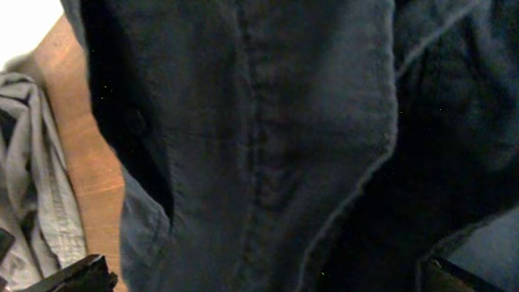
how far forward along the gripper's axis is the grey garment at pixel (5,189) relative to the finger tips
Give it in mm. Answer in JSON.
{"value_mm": 192}

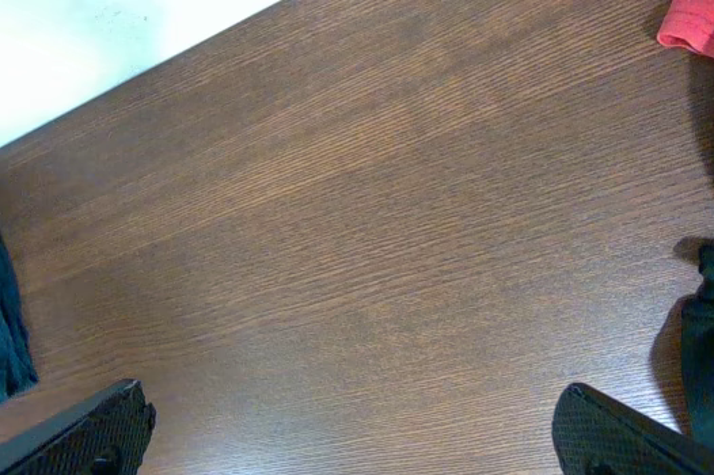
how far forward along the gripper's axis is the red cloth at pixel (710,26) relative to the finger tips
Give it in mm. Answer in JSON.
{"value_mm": 227}

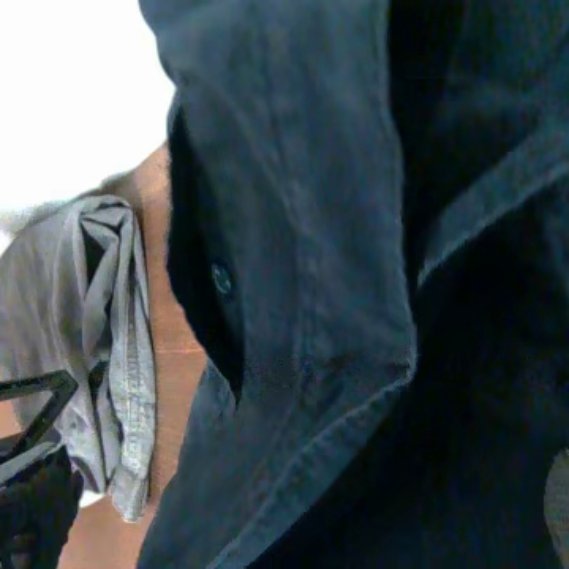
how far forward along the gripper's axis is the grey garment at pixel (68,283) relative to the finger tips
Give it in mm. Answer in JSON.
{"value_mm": 293}

